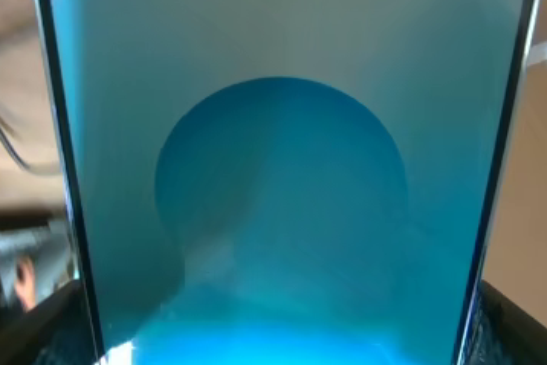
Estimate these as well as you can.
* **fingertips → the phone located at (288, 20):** 55 mm
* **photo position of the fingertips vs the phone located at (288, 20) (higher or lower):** lower
